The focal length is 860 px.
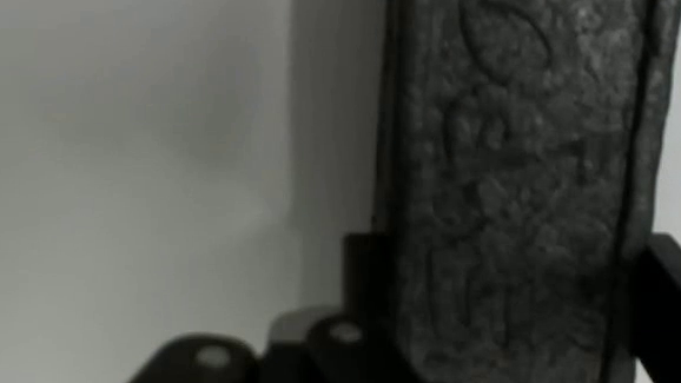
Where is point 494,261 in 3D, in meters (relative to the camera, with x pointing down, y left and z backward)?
(0.012, -0.027, -0.154)

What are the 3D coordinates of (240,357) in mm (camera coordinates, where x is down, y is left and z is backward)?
(23, 13, -117)

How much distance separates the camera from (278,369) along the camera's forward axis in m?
0.123

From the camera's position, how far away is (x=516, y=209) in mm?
152

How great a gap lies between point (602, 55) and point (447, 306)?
5.1 centimetres

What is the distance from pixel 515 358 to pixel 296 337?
0.158ft

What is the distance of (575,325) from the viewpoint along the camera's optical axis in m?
0.157

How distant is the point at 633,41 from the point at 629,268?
4.0cm

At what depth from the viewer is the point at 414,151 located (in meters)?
0.149

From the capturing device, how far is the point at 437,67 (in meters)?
0.145

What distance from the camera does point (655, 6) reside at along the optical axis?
14.4 cm

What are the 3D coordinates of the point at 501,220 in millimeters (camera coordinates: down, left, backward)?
(5, -28, -152)

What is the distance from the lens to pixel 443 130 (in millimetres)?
148

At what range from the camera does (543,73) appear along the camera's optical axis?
14.6 cm

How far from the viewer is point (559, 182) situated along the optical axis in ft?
0.496
